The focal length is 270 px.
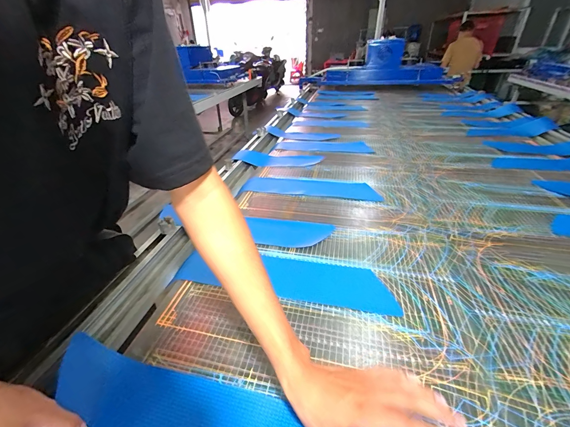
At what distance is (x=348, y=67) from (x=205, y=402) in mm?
2660

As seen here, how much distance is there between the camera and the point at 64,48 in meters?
0.206

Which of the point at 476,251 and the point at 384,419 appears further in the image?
the point at 476,251

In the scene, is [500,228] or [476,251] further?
[500,228]

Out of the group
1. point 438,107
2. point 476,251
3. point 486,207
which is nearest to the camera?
point 476,251

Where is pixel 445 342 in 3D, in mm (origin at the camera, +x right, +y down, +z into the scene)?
(255, 207, 445)

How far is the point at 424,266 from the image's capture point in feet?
1.931

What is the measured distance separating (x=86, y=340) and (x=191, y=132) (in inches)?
14.30

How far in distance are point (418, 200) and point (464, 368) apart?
505 millimetres

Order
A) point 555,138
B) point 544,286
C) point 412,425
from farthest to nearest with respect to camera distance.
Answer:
point 555,138, point 544,286, point 412,425

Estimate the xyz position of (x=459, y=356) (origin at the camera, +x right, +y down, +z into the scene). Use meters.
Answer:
(0.266, 0.219, 0.426)

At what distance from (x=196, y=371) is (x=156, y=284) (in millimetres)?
224

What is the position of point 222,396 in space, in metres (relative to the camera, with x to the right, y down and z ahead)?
(-0.088, 0.254, 0.375)

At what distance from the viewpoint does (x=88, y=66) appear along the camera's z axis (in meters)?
0.222

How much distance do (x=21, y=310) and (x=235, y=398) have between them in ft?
1.029

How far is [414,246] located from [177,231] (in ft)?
1.874

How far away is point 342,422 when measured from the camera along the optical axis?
29.9 cm

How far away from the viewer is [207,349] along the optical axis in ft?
1.414

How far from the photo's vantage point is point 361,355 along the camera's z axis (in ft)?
1.393

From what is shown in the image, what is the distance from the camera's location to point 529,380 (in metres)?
0.400

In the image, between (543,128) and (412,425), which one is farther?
(543,128)

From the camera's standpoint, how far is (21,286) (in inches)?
13.34

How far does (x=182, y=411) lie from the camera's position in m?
0.360
